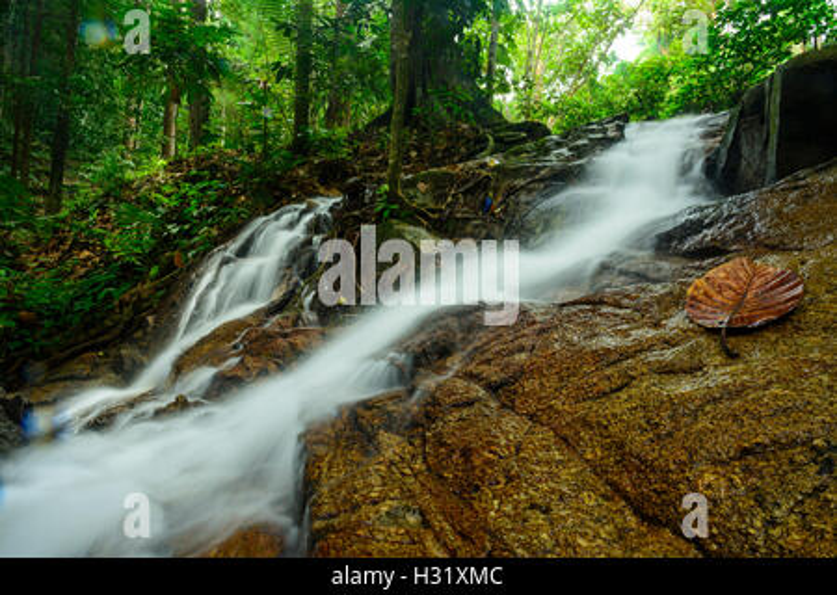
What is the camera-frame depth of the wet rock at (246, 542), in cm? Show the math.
Edges: (199, 554), (281, 553)
Real size across the view ≈ 34.9 cm
Size in the image = √((281 − 199)² + (554 − 553)²) = 82 px
Focal length ≈ 390 px
Distance = focal length × real size ÷ size in the image = 390 × 34.9 ÷ 82 = 166.0 cm
